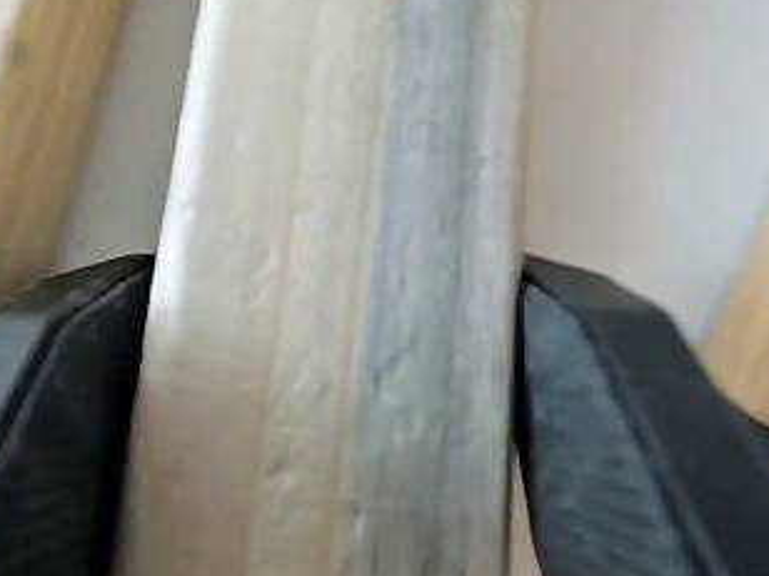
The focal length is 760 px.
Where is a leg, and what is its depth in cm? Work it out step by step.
Pixel: (348, 61)
Edges: (172, 162), (519, 211)
Apparent span = √((519 - 172)² + (211 - 162)²) = 350 px
True span ≈ 3.8 cm
Distance from the camera = focal length · true span / apparent span = 760 · 3.8 / 350 = 8.3 cm
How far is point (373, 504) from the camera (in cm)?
7.3
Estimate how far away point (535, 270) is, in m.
0.083
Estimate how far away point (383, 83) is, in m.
0.083
